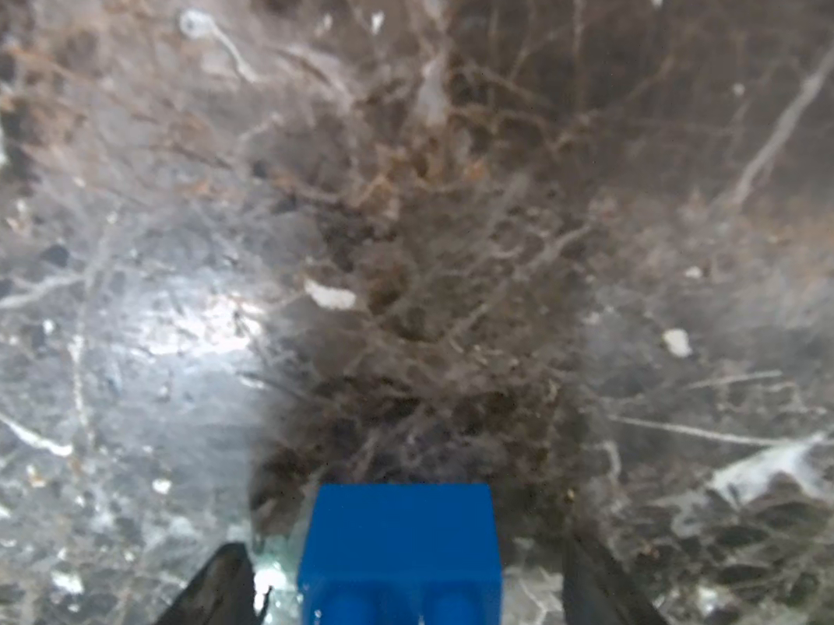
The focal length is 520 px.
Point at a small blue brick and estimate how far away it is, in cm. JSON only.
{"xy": [399, 572], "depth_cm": 8.4}
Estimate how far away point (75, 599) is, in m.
0.110
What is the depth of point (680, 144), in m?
0.076
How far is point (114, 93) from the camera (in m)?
0.076
